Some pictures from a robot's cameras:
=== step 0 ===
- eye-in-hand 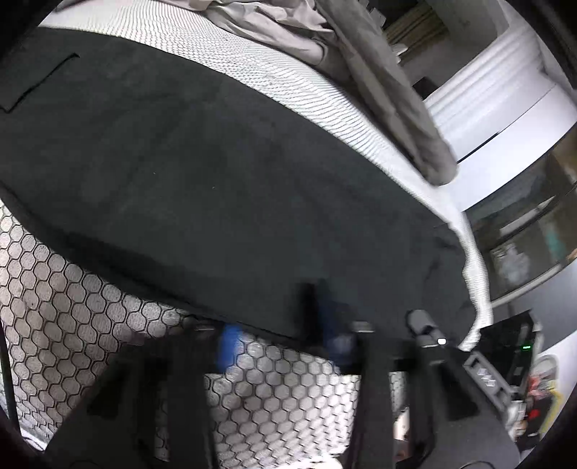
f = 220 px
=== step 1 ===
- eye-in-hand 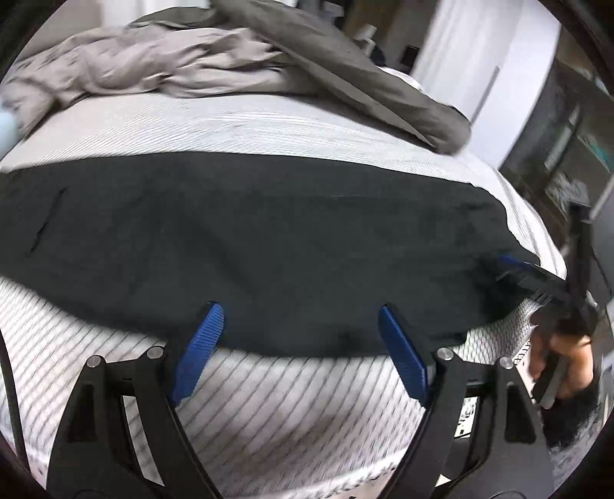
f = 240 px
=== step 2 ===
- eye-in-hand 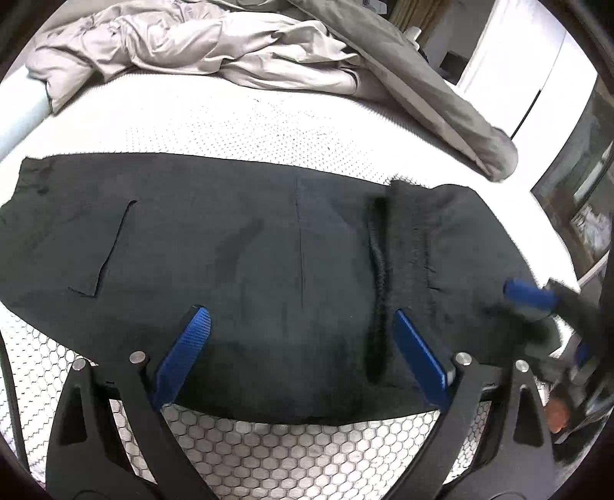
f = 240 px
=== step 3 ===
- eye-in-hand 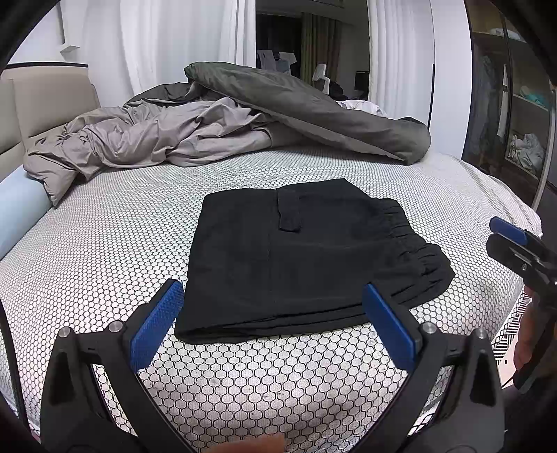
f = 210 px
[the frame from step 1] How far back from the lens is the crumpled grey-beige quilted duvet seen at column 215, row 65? 43.2 cm
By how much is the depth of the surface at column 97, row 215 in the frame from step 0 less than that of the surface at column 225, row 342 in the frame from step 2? 4.0 cm
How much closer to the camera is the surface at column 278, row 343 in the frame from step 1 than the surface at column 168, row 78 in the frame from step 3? 126.8 cm
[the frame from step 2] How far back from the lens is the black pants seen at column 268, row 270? 15.5 cm
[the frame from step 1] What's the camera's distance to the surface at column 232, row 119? 41.3 cm
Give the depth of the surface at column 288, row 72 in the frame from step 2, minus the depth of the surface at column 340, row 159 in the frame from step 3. -23.1 cm
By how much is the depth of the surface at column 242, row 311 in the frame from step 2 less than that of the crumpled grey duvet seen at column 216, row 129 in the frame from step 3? 48.7 cm
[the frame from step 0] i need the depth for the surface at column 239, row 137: 16.8 cm
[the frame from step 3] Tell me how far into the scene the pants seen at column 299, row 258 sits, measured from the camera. 23.5 cm
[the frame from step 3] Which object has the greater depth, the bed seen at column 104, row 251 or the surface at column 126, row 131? The surface at column 126, row 131
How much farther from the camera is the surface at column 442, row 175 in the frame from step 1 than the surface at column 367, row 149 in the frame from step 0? 11.1 cm
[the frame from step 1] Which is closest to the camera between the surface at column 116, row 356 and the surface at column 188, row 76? The surface at column 116, row 356
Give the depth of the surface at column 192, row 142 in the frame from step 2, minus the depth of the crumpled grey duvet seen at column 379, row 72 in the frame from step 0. -15.4 cm
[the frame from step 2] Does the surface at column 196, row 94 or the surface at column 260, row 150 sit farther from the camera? The surface at column 196, row 94
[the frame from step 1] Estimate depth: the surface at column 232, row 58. 43.9 cm
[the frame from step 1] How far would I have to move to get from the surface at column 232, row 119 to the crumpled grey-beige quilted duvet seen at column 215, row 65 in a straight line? 21.1 cm
